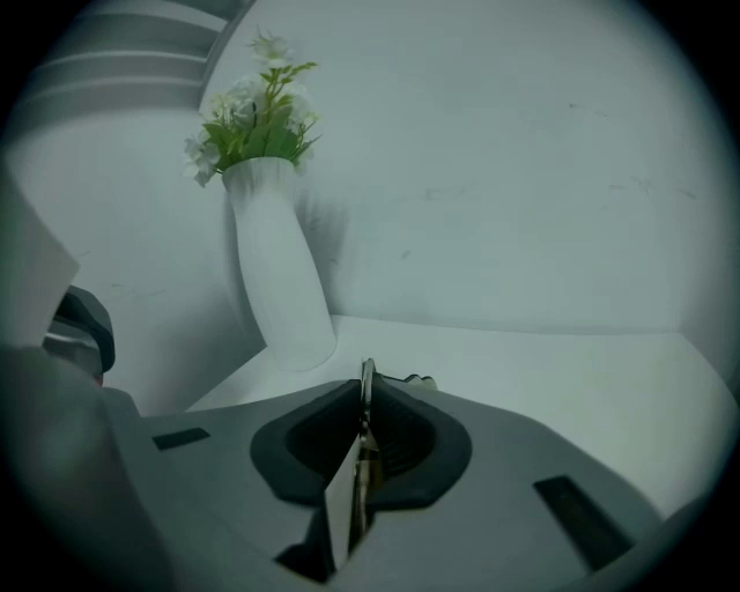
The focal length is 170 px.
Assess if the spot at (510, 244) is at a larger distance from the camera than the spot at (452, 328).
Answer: No
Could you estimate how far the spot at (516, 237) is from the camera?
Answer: 17.9 cm
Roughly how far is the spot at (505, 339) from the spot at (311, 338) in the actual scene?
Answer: 25.3 cm
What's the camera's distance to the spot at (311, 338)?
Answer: 19.8 cm
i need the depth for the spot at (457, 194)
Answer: 19.3 cm
